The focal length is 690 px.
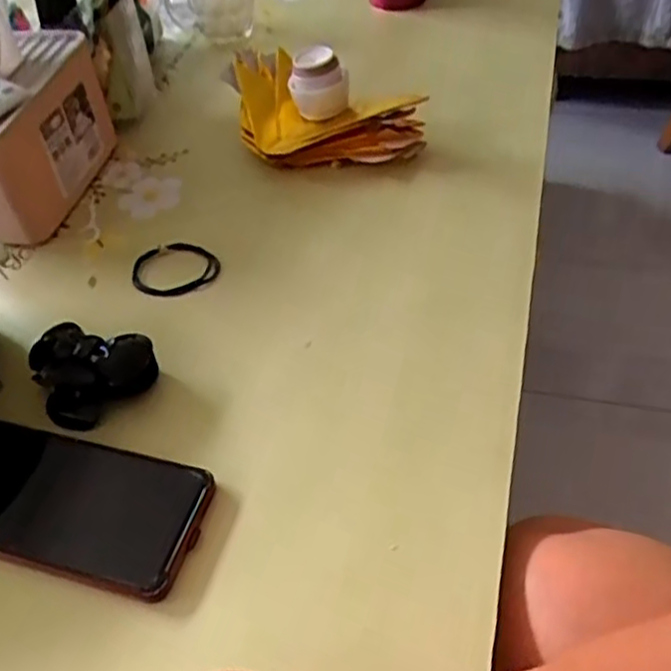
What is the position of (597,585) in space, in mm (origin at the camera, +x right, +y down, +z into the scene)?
(130, 124, 342)

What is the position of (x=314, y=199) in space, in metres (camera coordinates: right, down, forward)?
(-0.017, -0.111, 0.562)

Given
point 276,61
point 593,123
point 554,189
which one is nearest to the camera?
point 276,61

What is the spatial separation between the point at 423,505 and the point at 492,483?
0.041m

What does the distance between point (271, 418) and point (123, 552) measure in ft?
0.380

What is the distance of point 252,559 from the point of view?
1.200 ft

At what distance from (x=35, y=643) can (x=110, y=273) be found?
278 mm

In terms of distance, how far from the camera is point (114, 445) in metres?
0.421

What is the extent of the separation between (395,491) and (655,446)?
0.755 m

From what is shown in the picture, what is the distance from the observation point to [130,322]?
489 millimetres

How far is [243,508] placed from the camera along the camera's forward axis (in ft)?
1.271

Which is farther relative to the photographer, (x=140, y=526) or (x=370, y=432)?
(x=370, y=432)

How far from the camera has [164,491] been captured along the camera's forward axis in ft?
1.251

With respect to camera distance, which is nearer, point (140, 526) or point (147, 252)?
point (140, 526)

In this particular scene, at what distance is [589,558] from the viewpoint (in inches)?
13.89

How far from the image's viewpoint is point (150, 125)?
674 millimetres

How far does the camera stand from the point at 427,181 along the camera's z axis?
1.873 ft

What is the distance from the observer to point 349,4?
0.834 meters

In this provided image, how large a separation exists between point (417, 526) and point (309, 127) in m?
0.377

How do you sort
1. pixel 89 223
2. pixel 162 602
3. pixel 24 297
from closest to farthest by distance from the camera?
pixel 162 602 → pixel 24 297 → pixel 89 223

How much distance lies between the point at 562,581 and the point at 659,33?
5.170ft

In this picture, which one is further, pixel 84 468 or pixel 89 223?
pixel 89 223

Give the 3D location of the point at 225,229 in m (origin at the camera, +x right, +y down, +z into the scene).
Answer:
(-0.086, -0.083, 0.539)
